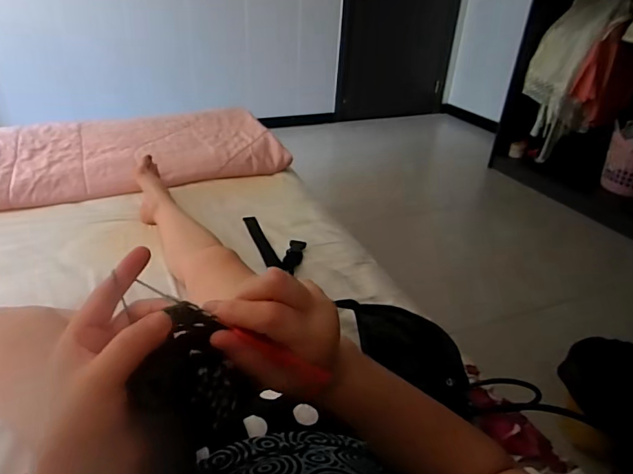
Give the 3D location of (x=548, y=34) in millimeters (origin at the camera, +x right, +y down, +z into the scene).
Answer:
(1238, -1091, 2475)

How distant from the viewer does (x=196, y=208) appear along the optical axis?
109.6cm

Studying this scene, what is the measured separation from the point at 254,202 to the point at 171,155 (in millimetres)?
316

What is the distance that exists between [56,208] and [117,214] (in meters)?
0.157

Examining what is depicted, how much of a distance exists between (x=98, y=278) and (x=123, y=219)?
24.9 centimetres

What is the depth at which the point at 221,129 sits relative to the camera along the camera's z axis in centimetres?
145.5

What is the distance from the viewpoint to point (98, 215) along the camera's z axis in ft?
3.521

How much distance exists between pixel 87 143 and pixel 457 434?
129.8 cm

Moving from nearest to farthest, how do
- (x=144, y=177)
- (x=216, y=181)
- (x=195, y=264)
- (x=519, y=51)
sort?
(x=195, y=264), (x=144, y=177), (x=216, y=181), (x=519, y=51)

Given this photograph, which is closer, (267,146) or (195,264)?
(195,264)

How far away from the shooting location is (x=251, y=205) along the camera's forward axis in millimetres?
1133

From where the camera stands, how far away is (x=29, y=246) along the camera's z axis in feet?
3.066

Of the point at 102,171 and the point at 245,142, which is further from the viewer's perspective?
the point at 245,142

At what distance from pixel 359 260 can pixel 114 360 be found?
755mm

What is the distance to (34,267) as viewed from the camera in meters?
0.875

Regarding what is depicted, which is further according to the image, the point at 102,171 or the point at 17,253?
the point at 102,171

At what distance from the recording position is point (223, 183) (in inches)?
48.13

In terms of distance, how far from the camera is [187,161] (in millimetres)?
1255

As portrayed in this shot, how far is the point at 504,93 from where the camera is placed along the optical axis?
2.655m

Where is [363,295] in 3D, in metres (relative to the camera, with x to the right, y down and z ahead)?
(0.089, 0.112, 0.864)

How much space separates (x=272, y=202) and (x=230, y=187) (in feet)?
0.477

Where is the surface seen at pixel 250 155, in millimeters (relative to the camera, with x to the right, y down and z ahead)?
(-196, -241, 1303)

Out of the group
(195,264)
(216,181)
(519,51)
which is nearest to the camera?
(195,264)
